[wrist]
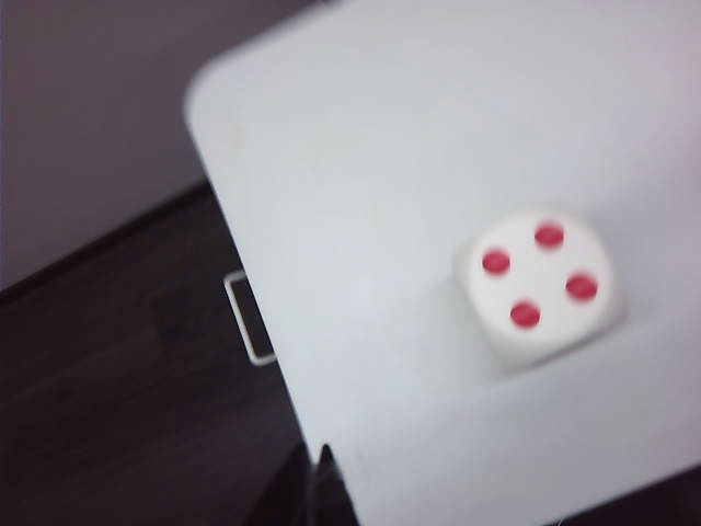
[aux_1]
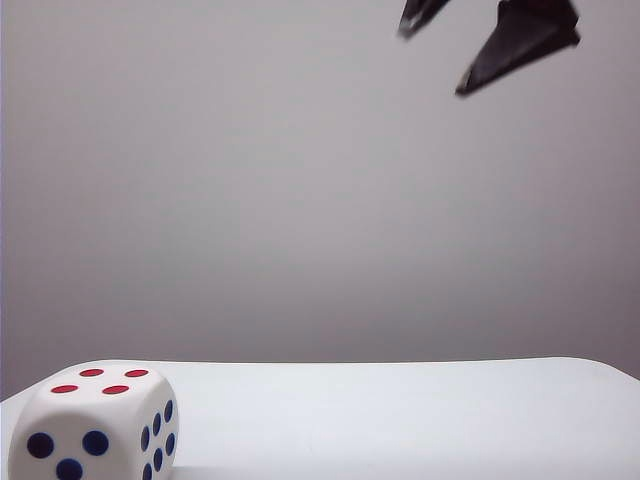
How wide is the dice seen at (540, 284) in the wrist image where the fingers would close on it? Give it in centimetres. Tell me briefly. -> The breadth of the dice seen at (540, 284) in the wrist image is about 7.8 centimeters.
